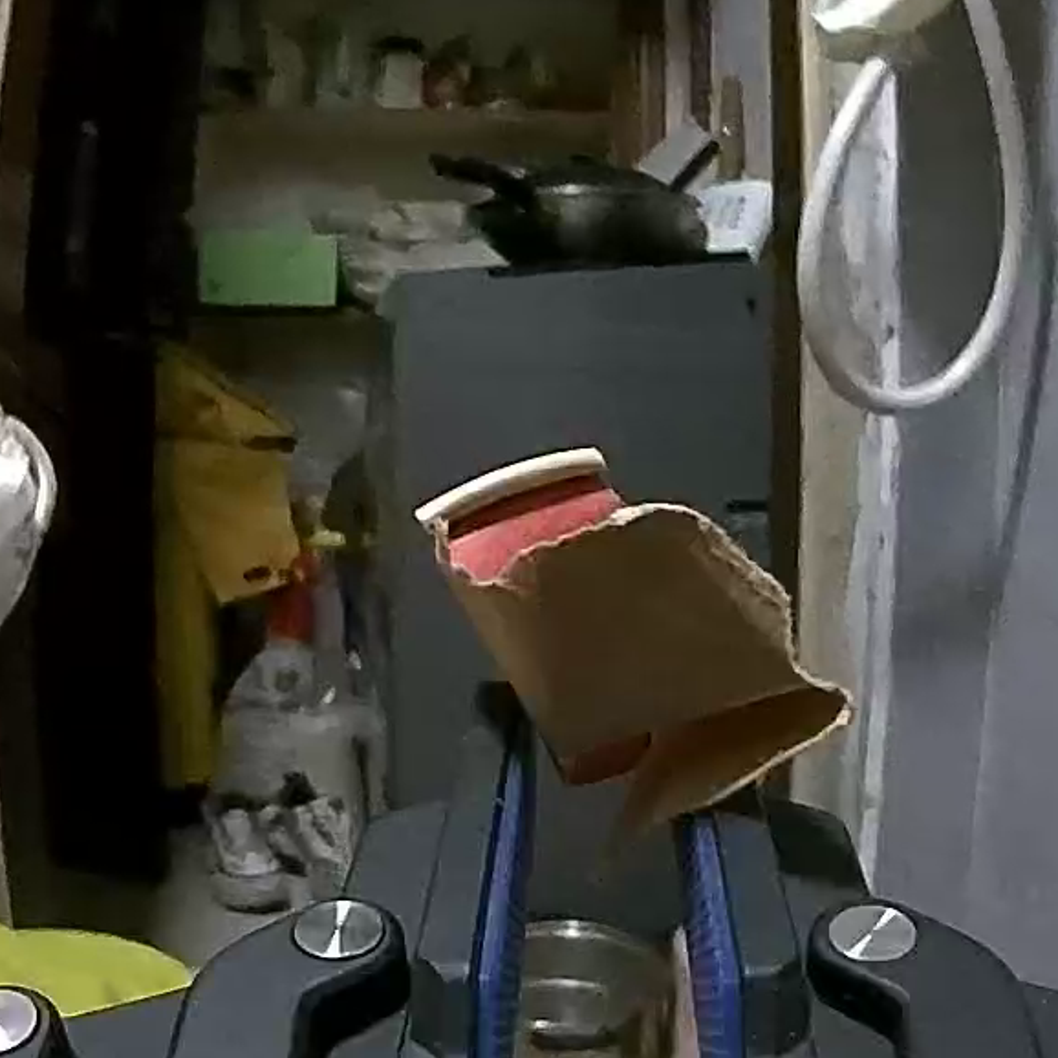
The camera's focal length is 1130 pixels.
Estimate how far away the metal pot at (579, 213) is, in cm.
143.4
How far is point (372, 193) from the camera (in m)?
2.01
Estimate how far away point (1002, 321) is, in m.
0.74
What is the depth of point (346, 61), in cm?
200.4
